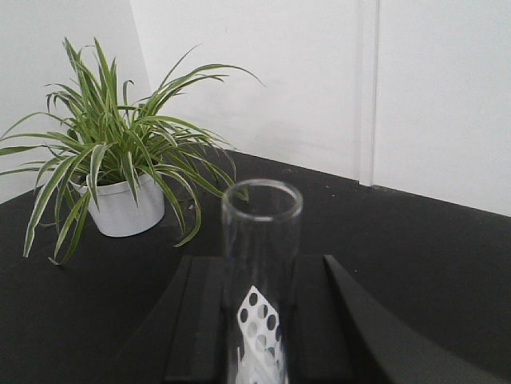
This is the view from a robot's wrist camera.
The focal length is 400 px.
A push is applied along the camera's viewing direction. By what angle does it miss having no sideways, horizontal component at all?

About 61 degrees

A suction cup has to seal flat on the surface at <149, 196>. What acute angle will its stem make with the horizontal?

About 6 degrees

